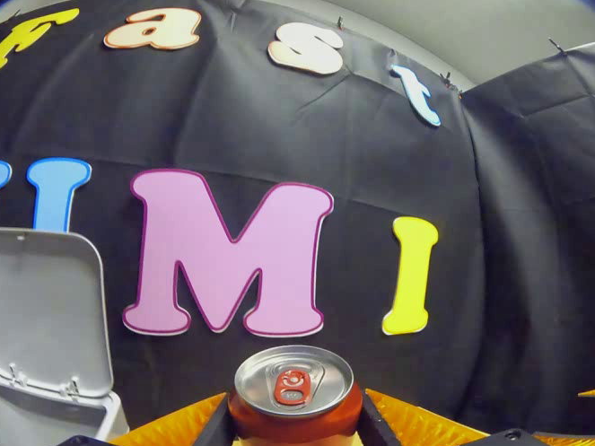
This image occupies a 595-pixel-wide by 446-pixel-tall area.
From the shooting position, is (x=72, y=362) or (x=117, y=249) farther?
(x=117, y=249)

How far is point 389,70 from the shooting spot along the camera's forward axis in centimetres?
68.7

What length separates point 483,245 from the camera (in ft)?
2.31

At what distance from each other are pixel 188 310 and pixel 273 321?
15.0 cm

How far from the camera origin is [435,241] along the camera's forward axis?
2.043ft

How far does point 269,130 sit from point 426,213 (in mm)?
408

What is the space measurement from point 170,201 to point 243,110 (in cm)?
24.0

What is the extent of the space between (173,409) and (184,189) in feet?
1.51

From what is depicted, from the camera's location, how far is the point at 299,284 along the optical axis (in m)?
0.49

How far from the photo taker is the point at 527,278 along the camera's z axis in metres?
0.60

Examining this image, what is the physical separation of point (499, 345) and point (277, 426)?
85.5 centimetres

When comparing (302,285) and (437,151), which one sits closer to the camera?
(302,285)

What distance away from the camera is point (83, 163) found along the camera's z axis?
38.3 centimetres

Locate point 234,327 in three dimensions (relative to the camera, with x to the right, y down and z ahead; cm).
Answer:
(-10.8, 20.1, 44.9)

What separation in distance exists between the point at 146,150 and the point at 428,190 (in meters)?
0.61

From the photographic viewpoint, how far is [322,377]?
0.11 metres

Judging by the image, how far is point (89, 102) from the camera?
1.290 feet

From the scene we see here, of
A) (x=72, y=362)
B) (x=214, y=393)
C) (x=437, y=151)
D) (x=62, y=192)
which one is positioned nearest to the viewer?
(x=72, y=362)

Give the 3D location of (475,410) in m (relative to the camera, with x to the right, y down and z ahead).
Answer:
(0.567, 0.637, 0.577)

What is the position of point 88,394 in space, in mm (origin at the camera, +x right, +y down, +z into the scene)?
(-226, 196, 190)

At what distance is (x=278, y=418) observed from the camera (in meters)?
0.09

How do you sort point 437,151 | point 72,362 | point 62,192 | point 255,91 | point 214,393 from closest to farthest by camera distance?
point 72,362 → point 62,192 → point 214,393 → point 255,91 → point 437,151

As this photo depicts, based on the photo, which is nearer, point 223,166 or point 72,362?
point 72,362
